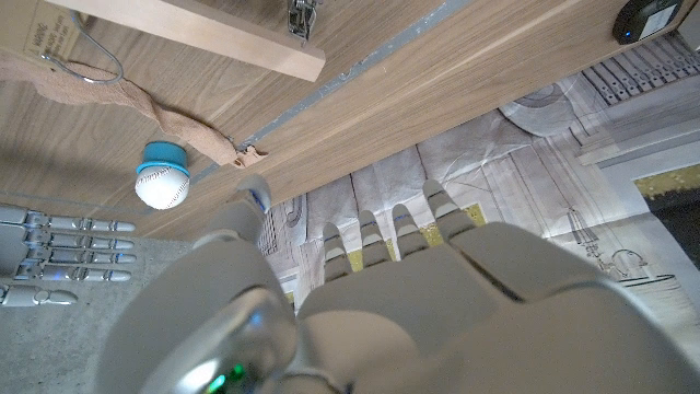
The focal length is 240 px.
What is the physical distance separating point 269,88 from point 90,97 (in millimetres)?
209

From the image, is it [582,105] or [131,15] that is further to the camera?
[582,105]

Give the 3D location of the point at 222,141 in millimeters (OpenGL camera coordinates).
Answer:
(-213, 98, -423)

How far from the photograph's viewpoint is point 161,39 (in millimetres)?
266

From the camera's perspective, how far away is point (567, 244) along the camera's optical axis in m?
0.363

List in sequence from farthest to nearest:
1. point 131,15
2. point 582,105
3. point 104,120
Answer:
1. point 582,105
2. point 104,120
3. point 131,15

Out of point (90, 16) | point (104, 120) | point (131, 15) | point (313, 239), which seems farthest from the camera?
point (313, 239)

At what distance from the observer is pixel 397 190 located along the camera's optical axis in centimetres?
56.5

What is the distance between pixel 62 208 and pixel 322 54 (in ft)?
2.332

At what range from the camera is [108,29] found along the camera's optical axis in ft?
0.814

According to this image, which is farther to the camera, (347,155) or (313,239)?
(313,239)

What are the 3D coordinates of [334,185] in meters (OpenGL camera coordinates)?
(-0.030, 0.045, -0.681)

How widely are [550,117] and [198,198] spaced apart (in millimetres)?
785

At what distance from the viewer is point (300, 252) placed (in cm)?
71.7

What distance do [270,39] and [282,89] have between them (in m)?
0.153

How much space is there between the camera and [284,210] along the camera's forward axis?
0.772 meters

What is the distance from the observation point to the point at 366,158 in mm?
588

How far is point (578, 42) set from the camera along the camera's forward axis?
0.374 metres

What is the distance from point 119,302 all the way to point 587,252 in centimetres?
111.0

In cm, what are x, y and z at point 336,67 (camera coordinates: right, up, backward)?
(-1.2, 17.3, -33.7)

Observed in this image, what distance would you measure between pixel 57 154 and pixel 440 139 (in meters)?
0.699

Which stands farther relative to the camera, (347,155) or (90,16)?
(347,155)

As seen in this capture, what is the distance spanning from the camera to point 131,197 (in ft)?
1.859
